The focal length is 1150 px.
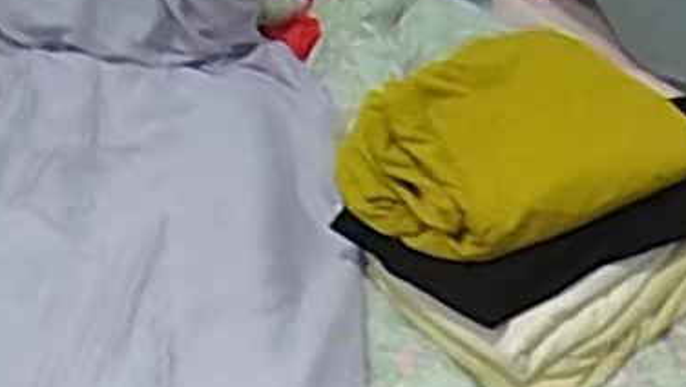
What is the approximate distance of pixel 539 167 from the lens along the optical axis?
39.12 inches

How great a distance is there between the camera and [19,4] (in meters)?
1.266

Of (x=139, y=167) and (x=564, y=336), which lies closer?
(x=564, y=336)

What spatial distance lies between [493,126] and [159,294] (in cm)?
33.0

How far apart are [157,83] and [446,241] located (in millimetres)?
432

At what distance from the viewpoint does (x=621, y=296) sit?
1027 mm

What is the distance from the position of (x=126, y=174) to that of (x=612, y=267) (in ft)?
1.592

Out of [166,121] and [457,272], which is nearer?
[457,272]

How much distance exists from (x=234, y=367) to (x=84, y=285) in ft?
0.586

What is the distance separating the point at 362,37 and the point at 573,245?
44.2 centimetres

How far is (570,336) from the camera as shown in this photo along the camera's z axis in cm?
100.6

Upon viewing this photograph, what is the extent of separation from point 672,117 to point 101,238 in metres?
0.555

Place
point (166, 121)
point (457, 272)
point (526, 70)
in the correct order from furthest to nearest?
point (166, 121)
point (526, 70)
point (457, 272)

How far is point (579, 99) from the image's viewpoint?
1078 millimetres

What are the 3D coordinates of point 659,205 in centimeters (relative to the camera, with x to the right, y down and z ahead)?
(28.9, 1.2, 102.6)

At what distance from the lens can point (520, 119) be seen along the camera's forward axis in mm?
1044

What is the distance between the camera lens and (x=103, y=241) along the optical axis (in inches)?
44.47

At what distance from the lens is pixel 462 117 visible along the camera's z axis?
1.031m

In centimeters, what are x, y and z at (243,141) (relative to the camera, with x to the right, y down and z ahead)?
(-10.1, -5.4, 120.8)

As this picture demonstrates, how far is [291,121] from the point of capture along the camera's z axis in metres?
1.253

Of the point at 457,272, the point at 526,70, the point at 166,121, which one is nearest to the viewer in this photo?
the point at 457,272

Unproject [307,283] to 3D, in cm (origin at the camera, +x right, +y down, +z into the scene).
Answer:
(-3.1, 8.2, 107.3)

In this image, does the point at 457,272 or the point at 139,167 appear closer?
the point at 457,272
